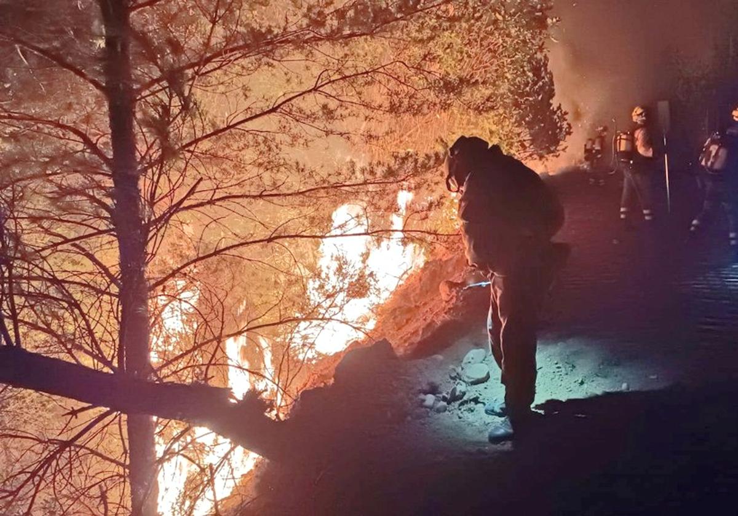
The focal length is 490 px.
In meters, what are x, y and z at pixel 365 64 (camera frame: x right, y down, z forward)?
(-0.07, -3.19, 8.15)

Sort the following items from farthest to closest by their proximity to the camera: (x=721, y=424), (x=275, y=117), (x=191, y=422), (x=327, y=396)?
1. (x=275, y=117)
2. (x=327, y=396)
3. (x=191, y=422)
4. (x=721, y=424)

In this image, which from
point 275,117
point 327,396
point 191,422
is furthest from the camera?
point 275,117

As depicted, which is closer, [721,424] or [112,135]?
[721,424]

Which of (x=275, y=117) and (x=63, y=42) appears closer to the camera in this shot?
(x=63, y=42)

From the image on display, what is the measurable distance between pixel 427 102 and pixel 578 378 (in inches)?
164

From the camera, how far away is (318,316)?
9336 millimetres

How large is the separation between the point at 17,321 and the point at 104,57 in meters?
2.88

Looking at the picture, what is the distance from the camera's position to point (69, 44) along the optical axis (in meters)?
5.20

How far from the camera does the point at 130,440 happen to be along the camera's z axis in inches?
238

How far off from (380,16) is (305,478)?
542 centimetres

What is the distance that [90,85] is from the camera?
235 inches

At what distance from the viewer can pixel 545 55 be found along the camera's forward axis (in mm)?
8625

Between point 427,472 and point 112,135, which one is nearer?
point 427,472

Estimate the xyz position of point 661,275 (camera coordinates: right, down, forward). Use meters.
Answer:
(3.40, 0.20, 5.74)

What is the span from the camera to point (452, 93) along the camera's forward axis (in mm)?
7016

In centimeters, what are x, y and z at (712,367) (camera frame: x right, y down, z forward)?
(325, 103, 467)

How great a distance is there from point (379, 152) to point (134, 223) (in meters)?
5.73

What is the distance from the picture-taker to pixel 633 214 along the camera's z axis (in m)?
6.25

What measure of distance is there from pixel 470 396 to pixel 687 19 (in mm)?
4912

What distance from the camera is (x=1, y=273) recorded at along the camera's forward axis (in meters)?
4.90

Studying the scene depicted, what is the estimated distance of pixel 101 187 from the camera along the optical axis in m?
5.37

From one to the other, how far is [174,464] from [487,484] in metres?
7.78
